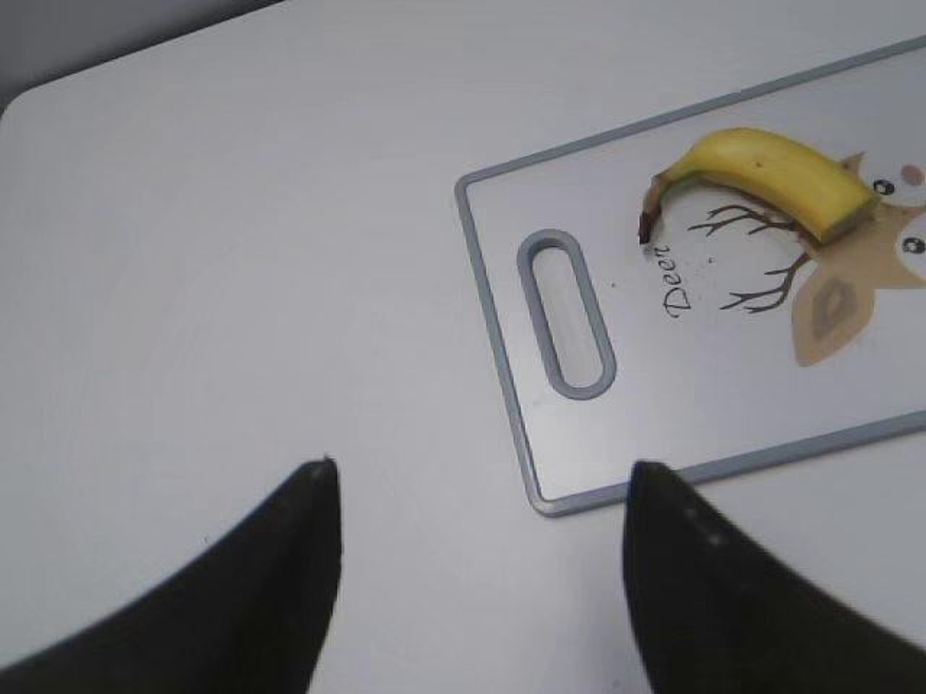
Must the end effector translate rightward to align with the banana? Return a boolean. -> true
How far does the arm still need to advance before the fingertips are even with the banana in millimetres? -> Around 308mm forward.
How far is the banana from the tool's pointing line, up or down, in the wrist camera image in millimetres? -> A correction of 18mm up.
